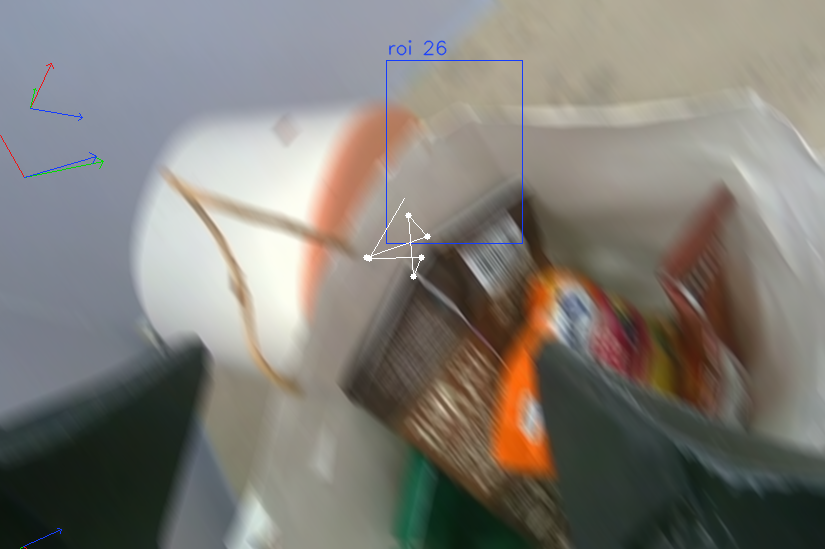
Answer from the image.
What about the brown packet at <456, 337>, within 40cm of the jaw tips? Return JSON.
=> {"value": true}
